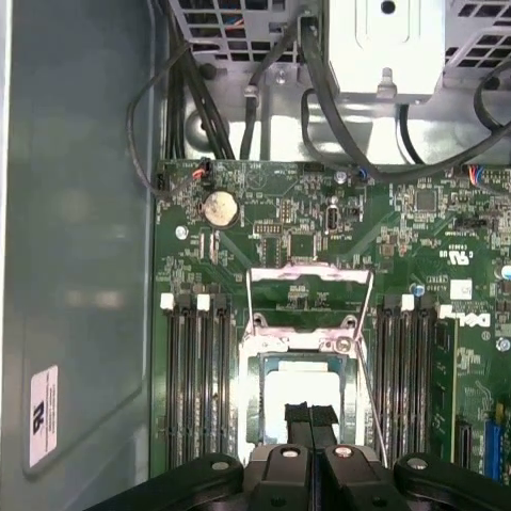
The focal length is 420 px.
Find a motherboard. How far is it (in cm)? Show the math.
Pixel: (482, 299)
Edge pixels: (387, 455), (398, 185)
Apparent size = √((398 − 387)² + (455 − 185)²) = 270 px
Physical size ≈ 16.3 cm
Distance from the camera = focal length × physical size ÷ apparent size = 420 × 16.3 ÷ 270 = 25.4 cm
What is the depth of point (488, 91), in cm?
27.1
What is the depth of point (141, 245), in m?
0.240
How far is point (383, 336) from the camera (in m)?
0.254
